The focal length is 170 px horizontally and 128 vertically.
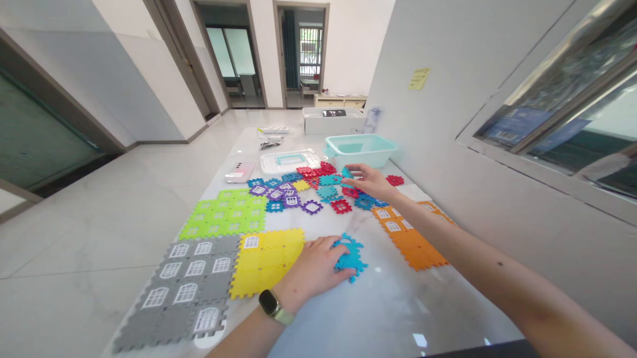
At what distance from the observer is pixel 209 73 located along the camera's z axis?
2645 mm

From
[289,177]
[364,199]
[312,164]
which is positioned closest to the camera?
[364,199]

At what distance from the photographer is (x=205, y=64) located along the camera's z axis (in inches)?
98.91

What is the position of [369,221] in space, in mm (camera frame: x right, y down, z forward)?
(135, 149, 454)

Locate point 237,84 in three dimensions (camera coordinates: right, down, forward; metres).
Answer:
(-2.520, -3.884, 4.866)

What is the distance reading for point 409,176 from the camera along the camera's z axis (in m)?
0.620

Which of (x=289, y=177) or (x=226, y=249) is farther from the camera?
(x=289, y=177)

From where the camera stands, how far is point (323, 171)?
60.6 cm

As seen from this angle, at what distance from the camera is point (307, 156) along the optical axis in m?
0.707

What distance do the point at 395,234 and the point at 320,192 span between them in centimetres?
24.8

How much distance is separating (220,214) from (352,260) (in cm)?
36.7

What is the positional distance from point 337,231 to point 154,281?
0.385 m

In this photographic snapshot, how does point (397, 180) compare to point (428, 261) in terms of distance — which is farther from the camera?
point (397, 180)

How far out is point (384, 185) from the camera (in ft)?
1.206

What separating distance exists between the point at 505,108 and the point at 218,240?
2.441ft

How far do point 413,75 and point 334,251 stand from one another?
2.423 feet

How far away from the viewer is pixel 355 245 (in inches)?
15.38

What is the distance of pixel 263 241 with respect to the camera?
0.392 m

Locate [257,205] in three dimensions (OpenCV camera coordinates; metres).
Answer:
(-0.179, 0.102, 0.482)

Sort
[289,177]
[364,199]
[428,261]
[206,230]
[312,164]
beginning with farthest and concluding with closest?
1. [312,164]
2. [289,177]
3. [364,199]
4. [206,230]
5. [428,261]

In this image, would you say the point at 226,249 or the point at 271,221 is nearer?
the point at 226,249

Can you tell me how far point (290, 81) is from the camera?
5987mm

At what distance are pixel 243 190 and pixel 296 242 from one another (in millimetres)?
277
